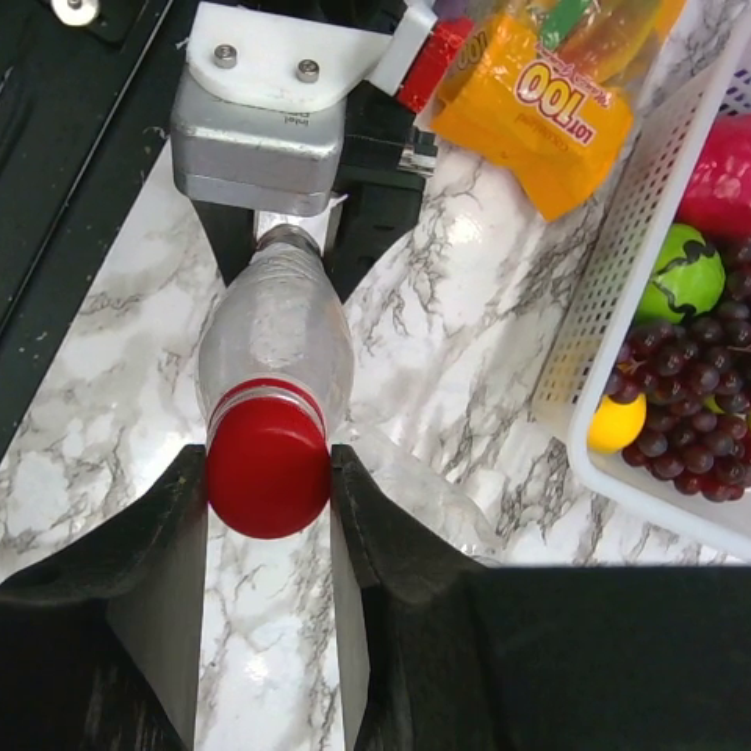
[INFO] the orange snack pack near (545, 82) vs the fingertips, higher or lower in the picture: higher
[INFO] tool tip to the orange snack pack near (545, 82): 37.3 centimetres
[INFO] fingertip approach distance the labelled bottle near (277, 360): 4.3 centimetres
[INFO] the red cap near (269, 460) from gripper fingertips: 0.5 centimetres
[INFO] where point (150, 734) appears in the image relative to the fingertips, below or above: below
